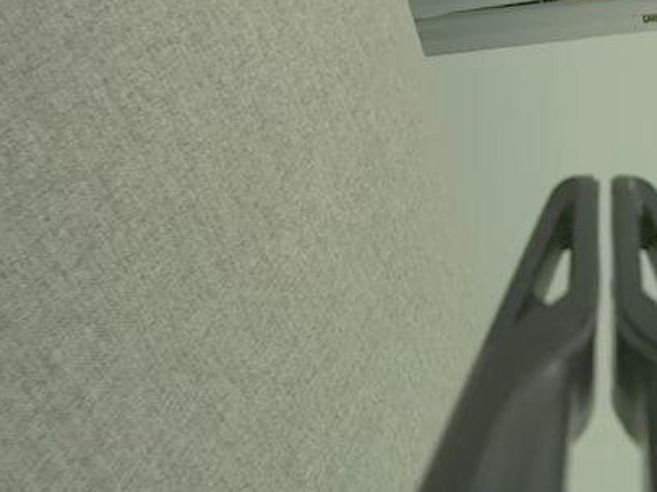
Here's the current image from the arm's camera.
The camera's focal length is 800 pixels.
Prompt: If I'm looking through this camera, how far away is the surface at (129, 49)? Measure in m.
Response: approx. 0.226 meters

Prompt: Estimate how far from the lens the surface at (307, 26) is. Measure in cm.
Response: approx. 30.7 centimeters

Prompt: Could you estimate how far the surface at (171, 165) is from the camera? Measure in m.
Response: approx. 0.238 meters

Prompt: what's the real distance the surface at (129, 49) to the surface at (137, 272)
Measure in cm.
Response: approx. 5.8 centimeters

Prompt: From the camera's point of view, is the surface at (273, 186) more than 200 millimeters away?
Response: yes

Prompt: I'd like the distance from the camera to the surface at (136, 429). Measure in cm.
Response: approx. 22.5 centimeters

